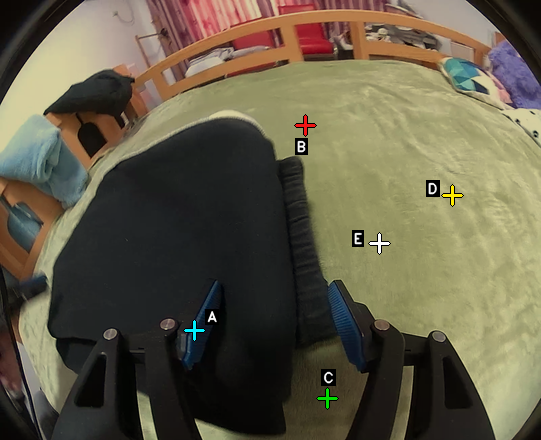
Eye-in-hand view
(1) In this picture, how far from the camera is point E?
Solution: Approx. 6.7 inches.
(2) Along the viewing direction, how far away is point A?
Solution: Approx. 2.8 inches.
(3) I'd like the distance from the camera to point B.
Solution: Approx. 12.7 inches.
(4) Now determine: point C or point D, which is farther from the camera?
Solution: Point D.
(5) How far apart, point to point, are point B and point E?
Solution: Approx. 9.8 inches.
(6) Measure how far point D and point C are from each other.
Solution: Approx. 9.4 inches.
